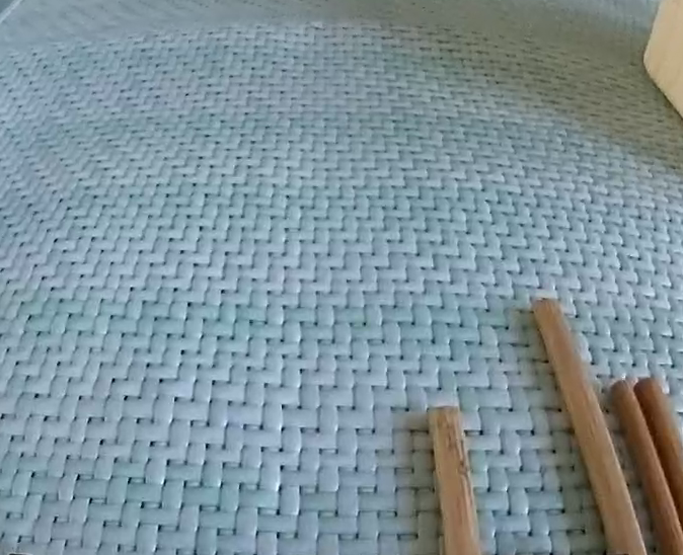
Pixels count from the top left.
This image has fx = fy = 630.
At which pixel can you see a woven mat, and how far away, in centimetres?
(x=172, y=222), 17.0 cm

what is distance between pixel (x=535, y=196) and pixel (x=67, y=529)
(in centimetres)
15.4 cm.

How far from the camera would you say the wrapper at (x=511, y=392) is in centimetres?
Not in frame.

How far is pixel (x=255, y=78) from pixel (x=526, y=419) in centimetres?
16.1 cm.

